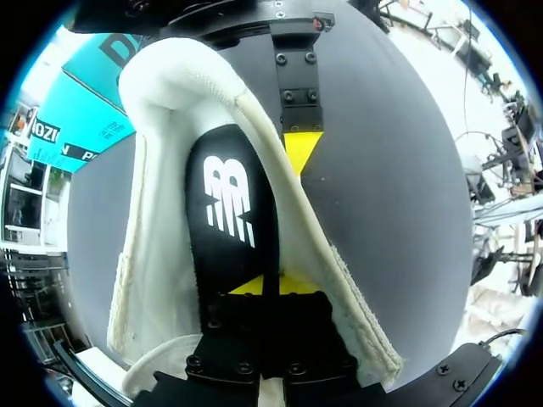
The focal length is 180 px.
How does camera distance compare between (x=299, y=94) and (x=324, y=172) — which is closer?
(x=299, y=94)

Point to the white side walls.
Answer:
(152,254)

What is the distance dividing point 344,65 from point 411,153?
0.431 ft

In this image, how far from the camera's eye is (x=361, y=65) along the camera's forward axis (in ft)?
0.50

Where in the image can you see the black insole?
(229, 212)

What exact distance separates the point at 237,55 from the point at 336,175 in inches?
8.07

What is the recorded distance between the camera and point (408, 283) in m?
0.12

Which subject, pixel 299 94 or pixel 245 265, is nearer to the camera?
pixel 299 94

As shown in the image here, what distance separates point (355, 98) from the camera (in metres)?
0.15

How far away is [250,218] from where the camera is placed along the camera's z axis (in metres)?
0.12

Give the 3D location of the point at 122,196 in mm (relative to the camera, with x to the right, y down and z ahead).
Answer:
(-183, -14, 163)

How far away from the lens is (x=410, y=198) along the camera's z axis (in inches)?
5.06

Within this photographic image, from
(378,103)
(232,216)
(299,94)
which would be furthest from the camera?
(378,103)

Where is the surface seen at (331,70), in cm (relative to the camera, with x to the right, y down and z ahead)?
(6.8, -15.9, 15.4)

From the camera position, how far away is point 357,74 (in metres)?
0.15

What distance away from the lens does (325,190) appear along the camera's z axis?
0.453 ft

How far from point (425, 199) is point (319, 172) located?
112 millimetres

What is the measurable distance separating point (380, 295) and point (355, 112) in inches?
6.76

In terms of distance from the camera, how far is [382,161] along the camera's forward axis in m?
0.14
